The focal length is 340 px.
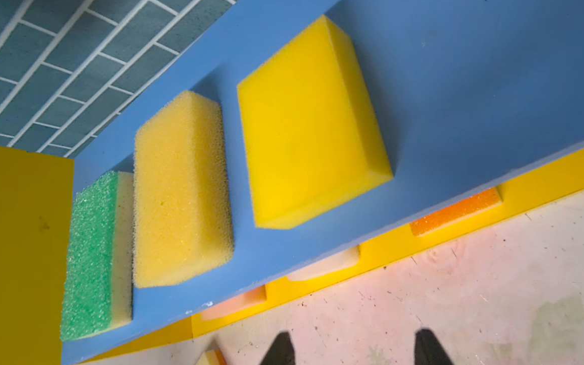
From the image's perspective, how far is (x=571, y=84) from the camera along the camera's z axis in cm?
11.4

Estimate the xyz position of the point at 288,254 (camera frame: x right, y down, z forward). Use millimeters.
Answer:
(0, 38, 198)

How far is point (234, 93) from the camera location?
254 millimetres

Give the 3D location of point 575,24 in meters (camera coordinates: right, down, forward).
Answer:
(0.113, -0.059, 0.115)

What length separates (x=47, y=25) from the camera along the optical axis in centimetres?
45.1

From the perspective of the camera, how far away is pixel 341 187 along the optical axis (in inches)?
6.07

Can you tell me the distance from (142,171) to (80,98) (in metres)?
0.405

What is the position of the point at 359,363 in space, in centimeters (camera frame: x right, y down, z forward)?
(6.3, 15.3, 31.5)

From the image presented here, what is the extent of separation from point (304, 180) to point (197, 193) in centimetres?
8.6

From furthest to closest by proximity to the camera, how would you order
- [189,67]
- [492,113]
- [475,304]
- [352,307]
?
[352,307], [189,67], [475,304], [492,113]

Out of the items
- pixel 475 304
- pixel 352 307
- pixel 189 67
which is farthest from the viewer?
pixel 352 307

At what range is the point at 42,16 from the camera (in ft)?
1.436

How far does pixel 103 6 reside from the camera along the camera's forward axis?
43.3 centimetres

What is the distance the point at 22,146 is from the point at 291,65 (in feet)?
2.288

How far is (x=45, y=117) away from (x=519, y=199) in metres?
0.690

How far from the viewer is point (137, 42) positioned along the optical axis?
49.0 centimetres

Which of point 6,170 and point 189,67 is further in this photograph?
point 6,170

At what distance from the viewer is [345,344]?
0.328m

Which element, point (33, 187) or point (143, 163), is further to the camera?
point (33, 187)

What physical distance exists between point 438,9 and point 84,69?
0.527 metres

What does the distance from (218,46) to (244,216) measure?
13.6 centimetres

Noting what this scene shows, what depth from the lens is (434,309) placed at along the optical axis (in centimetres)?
27.6

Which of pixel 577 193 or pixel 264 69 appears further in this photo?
pixel 577 193
